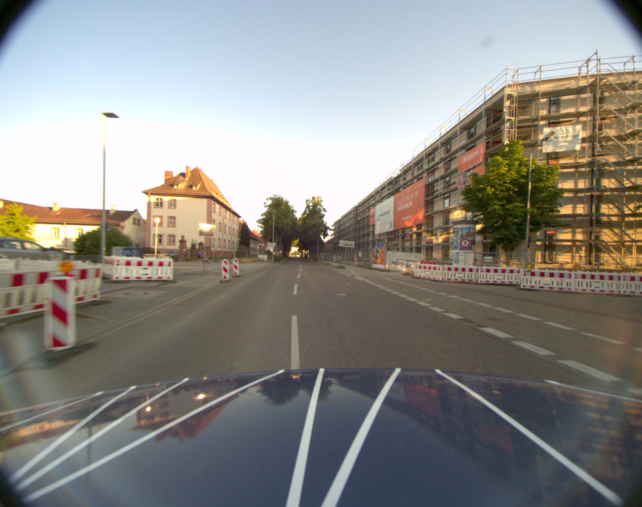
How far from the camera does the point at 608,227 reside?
671 inches

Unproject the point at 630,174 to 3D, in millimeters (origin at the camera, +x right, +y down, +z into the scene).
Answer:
(24412, -6428, 17850)

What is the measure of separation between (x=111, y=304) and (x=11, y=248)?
10.6 meters

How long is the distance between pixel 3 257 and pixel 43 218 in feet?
148

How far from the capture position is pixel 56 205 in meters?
40.5

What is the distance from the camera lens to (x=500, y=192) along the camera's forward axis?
1568cm

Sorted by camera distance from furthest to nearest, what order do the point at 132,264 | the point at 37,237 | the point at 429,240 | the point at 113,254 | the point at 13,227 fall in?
the point at 37,237, the point at 13,227, the point at 429,240, the point at 113,254, the point at 132,264

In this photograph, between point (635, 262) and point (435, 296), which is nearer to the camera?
point (435, 296)

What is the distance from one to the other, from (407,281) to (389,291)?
5734 millimetres

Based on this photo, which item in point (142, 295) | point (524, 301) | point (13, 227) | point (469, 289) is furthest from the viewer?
point (13, 227)

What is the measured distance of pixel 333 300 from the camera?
8.18 meters

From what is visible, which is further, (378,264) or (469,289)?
(378,264)

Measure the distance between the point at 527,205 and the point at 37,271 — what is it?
2352 centimetres

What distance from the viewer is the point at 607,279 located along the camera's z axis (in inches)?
434

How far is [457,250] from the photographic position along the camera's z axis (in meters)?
16.0

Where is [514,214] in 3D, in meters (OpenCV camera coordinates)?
(11.48, -2.48, 13.50)

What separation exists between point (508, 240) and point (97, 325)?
2096 cm

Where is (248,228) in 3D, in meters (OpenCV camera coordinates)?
(-25.82, -9.57, 78.62)

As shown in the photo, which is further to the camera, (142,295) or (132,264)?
(132,264)

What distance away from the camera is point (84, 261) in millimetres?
14108

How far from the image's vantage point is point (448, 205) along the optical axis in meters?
26.8

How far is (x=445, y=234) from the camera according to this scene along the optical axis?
26.6m

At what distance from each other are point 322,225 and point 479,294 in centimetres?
5171
